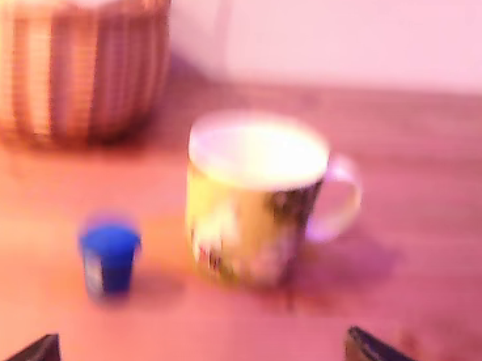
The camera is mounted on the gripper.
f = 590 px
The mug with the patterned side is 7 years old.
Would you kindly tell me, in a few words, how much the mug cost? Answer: Sorry, I can't tell its price.
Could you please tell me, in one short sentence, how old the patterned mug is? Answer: The patterned mug is 7 years old.
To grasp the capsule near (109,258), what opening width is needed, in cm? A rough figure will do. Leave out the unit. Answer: 3
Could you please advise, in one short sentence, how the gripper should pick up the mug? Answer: Please grip it gently and keep it upright in case there is something inside.
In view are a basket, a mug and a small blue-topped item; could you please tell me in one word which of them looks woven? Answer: Basket
